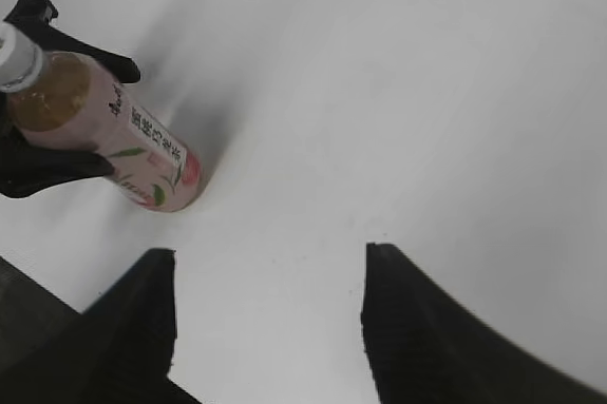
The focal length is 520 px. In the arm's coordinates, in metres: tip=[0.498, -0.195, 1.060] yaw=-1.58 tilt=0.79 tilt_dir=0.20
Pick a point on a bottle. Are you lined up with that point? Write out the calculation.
Bottle: at (67, 104)
Going straight down, the gripper lands at: (342, 338)
Gap right in the picture ~ -0.134 m
Gap up in the picture ~ 0.120 m
Picture right, in the arm's axes = (cos(yaw), sin(yaw)) = (cos(-1.58), sin(-1.58)) = (-0.009, -1.000)
Picture up, in the arm's axes = (-sin(yaw), cos(yaw)) = (1.000, -0.009)
Move = gap right * picture right + gap up * picture up = -0.134 * (-0.009, -1.000) + 0.120 * (1.000, -0.009) = (0.121, 0.133) m
Target = tip + move = (0.498, -0.195) + (0.121, 0.133) = (0.619, -0.062) m
Distance to move = sqrt(0.121**2 + 0.133**2) = 0.180 m
Lined up (within 0.02 m)? 0.180 >= 0.02, so no
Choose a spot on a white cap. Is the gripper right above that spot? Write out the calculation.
White cap: at (1, 54)
Going straight down, the gripper lands at: (342, 338)
Gap right in the picture ~ -0.145 m
Gap up in the picture ~ 0.127 m
Picture right, in the arm's axes = (cos(yaw), sin(yaw)) = (cos(-1.58), sin(-1.58)) = (-0.009, -1.000)
Picture up, in the arm's axes = (-sin(yaw), cos(yaw)) = (1.000, -0.009)
Move = gap right * picture right + gap up * picture up = -0.145 * (-0.009, -1.000) + 0.127 * (1.000, -0.009) = (0.128, 0.144) m
Target = tip + move = (0.498, -0.195) + (0.128, 0.144) = (0.626, -0.051) m
Distance to move = sqrt(0.128**2 + 0.144**2) = 0.193 m
Lined up (within 0.02 m)? 0.193 >= 0.02, so no
